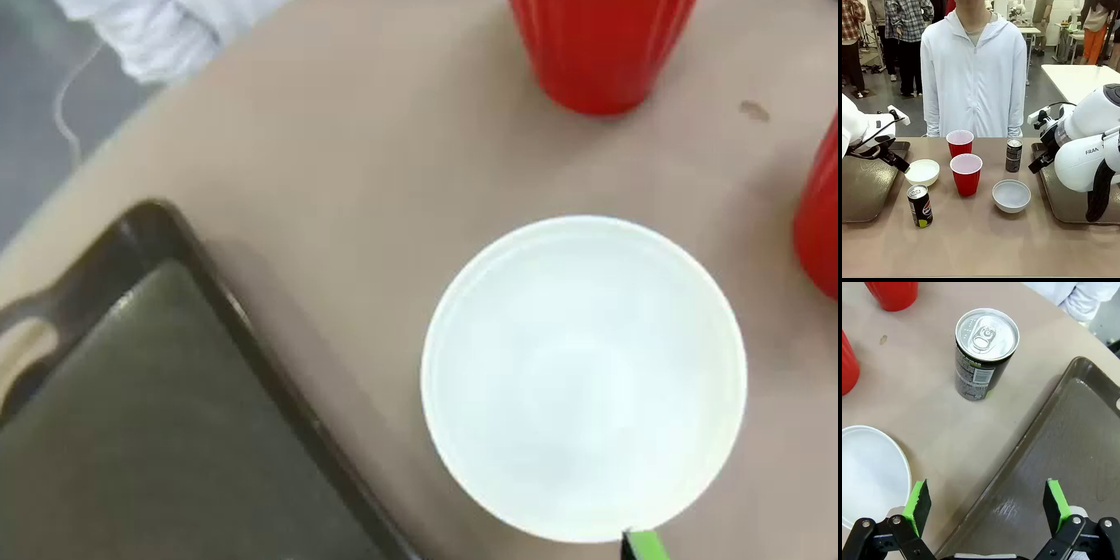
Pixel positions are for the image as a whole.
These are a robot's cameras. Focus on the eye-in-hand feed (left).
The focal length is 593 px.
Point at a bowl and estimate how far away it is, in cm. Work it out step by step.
Pixel: (584, 374)
Edge pixels: (468, 263), (699, 495)
Size in the image = √((699 − 468)² + (495 − 263)²) = 327 px
Actual size ≈ 11.2 cm
Distance = focal length × actual size ÷ size in the image = 593 × 11.2 ÷ 327 = 20.3 cm
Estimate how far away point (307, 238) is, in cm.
27.6
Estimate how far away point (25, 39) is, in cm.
170.6
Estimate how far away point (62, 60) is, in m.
1.620
